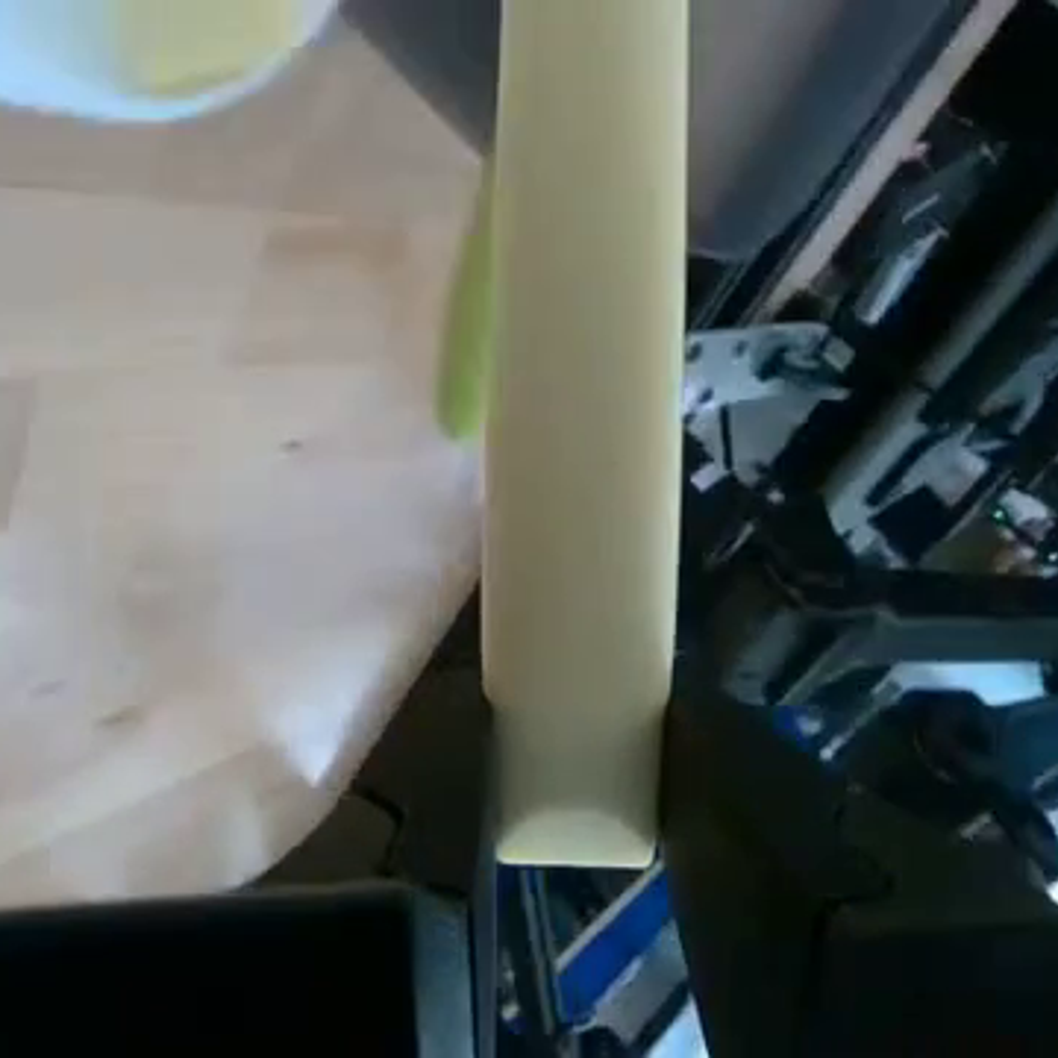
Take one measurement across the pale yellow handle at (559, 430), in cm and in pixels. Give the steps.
Physical size ~ 1.8 cm
Edge pixels: (489, 429), (680, 434)
Size in the image = sqrt((680 - 489)**2 + (434 - 429)**2) = 191 px
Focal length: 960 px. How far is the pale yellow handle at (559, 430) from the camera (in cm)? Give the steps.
Distance from the camera = focal length * physical size / size in the image = 960 * 1.8 / 191 = 9.0 cm
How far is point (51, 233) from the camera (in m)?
0.19
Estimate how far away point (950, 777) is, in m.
0.38
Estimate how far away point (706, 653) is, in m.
0.46
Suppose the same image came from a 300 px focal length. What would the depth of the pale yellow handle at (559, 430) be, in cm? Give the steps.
Distance from the camera = focal length * physical size / size in the image = 300 * 1.8 / 191 = 2.8 cm
